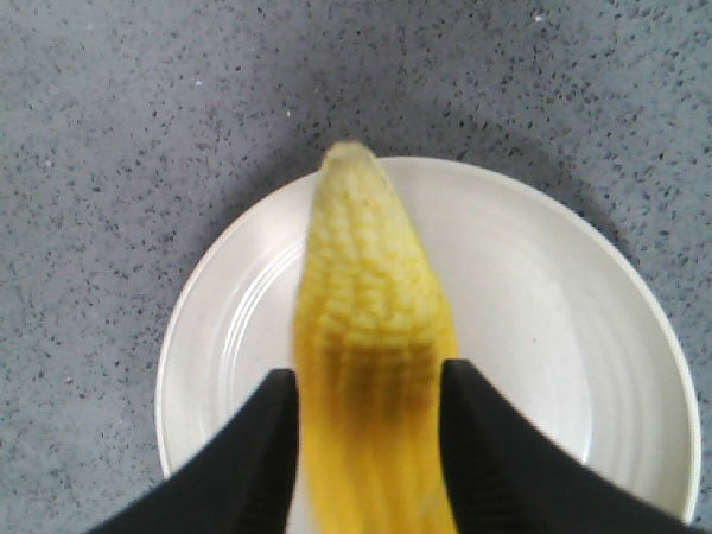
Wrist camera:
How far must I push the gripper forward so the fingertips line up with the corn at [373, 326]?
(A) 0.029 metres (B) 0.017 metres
(B) 0.017 metres
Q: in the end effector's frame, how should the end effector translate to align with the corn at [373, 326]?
0.001 metres to the right, 0.009 metres up
